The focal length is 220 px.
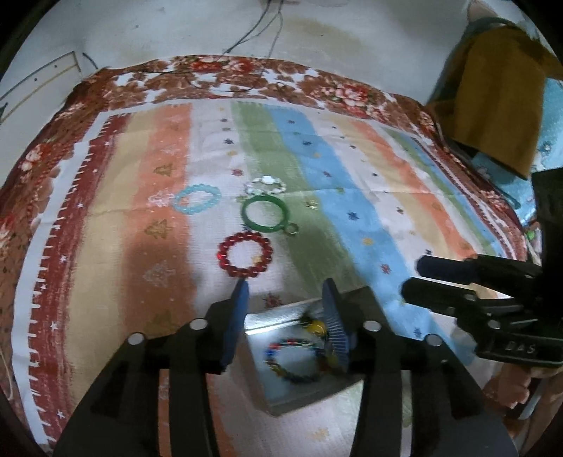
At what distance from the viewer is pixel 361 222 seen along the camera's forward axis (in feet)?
1.245

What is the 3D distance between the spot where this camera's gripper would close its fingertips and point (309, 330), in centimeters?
13.3

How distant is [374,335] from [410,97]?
5.215 feet

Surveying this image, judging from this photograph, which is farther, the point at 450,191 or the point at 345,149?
the point at 450,191

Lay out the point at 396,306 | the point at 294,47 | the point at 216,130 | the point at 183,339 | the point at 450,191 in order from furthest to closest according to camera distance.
the point at 294,47
the point at 450,191
the point at 216,130
the point at 396,306
the point at 183,339

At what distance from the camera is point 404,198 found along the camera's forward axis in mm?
476

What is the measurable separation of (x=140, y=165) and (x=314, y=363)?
16.82 inches

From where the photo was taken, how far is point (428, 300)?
109 mm

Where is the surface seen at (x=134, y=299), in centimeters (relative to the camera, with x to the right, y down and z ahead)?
(-17.5, 7.8, 19.8)

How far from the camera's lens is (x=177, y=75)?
58.9 cm

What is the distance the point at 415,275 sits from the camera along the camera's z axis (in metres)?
0.329

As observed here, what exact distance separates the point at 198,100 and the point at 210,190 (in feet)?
1.326

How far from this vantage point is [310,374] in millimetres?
202

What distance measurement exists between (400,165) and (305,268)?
0.521m

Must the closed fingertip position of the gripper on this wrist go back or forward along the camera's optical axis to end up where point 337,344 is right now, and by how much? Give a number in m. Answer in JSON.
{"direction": "back", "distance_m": 0.049}

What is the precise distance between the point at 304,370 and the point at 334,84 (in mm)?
1058

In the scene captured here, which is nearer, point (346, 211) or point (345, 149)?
point (346, 211)

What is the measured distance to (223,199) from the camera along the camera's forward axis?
0.330 meters

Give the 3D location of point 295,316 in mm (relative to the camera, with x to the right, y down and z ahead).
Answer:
(11, 91, 220)

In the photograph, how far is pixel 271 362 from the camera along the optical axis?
20.2 cm

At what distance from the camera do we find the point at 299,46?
2.494 ft

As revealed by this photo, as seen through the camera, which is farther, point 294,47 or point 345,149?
point 294,47

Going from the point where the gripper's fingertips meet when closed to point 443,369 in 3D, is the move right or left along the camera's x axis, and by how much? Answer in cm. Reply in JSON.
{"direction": "right", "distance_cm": 5.6}

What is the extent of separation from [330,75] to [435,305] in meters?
1.091

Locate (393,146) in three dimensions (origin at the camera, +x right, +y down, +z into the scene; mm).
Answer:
(402, -318, 683)

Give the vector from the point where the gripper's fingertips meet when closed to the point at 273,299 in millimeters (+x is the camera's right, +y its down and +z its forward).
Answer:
(-14, 47, 122)

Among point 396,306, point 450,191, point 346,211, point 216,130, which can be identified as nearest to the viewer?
point 396,306
